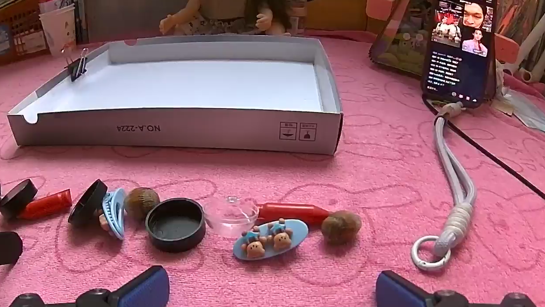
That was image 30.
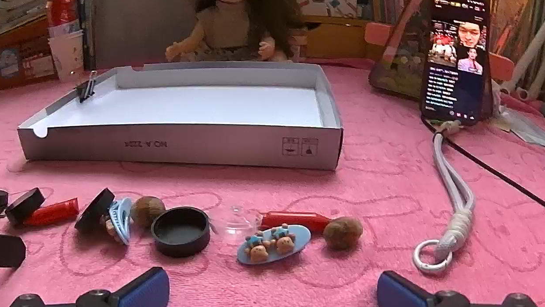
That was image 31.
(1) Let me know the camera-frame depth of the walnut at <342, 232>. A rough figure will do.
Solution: About 18 cm
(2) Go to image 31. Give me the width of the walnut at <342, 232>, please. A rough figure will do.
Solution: About 2 cm
